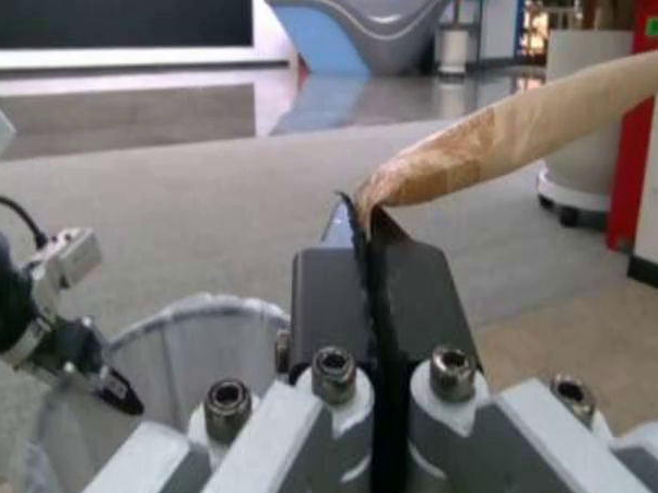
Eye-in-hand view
Point <185, 230> nearer to the lens than point <139, 408>? Write 1 for yes and 0 for no.
=> 0
does the bin at pixel <169, 350> sit closer to the lens than the carpet at pixel <213, 203> does
Write 1 for yes and 0 for no.
=> 1
Please estimate how far the carpet at pixel <213, 203> lies from the bin at pixel <169, 350>.
=> About 1.53 m
Estimate the distance between the camera and point <579, 214>.
=> About 1.82 m
Compute the depth of point <597, 187> in camera coordinates.
=> About 1.77 m
Does point <56, 210> sit beyond the 3 m mark from the camera? Write 1 for yes and 0 for no.
=> 0
What's the distance from my viewpoint to point <410, 59>?
=> About 6.39 m
